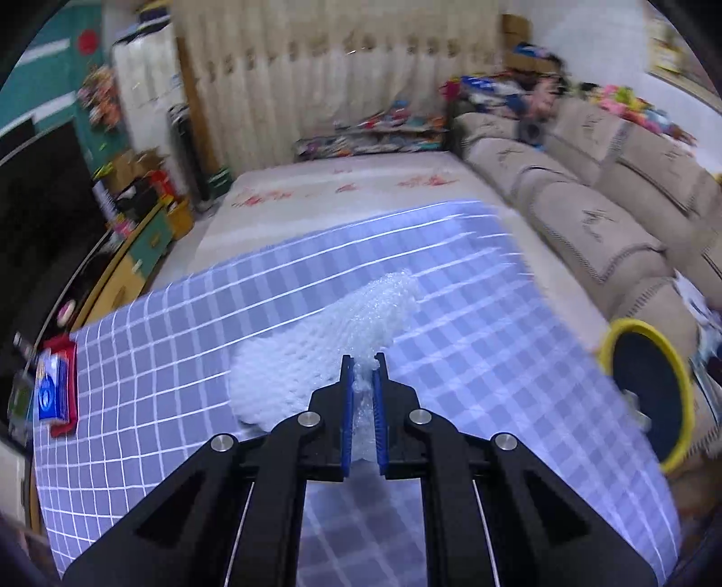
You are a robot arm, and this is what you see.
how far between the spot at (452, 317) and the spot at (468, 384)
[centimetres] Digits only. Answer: 6.4
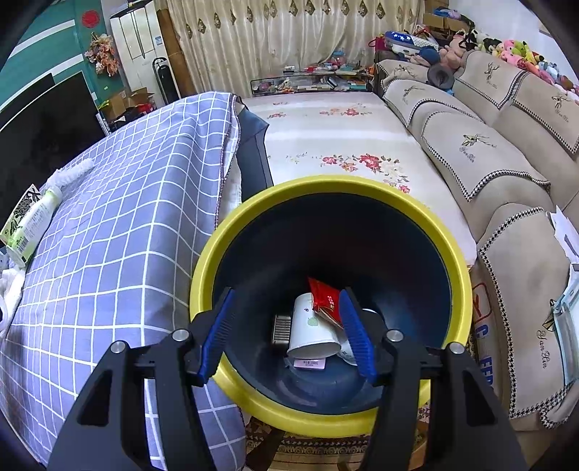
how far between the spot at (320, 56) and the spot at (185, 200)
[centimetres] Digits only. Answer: 267.9
